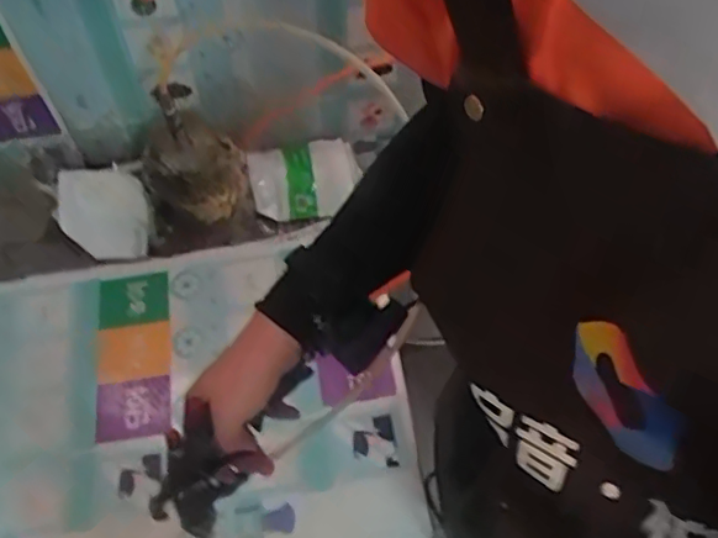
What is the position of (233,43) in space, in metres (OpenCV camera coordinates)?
(-0.156, -0.280, 0.899)

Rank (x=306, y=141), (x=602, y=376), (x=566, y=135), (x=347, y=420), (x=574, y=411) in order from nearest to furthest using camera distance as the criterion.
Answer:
(x=566, y=135)
(x=602, y=376)
(x=574, y=411)
(x=347, y=420)
(x=306, y=141)

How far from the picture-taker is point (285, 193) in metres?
1.015

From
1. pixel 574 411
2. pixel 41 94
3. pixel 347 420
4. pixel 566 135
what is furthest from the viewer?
pixel 41 94

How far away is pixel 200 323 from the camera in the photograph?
931 millimetres

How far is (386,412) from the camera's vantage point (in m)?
0.822

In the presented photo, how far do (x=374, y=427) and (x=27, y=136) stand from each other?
638 mm

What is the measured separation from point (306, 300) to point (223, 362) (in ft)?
0.287

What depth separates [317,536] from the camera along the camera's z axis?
75.8cm

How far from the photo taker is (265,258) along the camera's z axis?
956 millimetres

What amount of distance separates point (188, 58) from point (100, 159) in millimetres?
275

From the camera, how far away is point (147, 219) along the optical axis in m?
0.995

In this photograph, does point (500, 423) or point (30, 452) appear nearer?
point (500, 423)

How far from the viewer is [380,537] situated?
745 mm

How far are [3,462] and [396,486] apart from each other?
47.1 centimetres

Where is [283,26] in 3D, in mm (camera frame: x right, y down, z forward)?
(-90, -289, 861)

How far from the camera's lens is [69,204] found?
3.301ft

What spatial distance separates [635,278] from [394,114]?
2.582 feet

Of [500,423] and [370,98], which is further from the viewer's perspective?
[370,98]

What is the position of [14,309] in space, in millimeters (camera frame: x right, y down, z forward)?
(-441, 51, 924)

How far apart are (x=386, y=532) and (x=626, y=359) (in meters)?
0.484

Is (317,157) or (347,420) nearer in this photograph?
(347,420)

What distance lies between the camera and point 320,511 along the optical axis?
2.531 feet
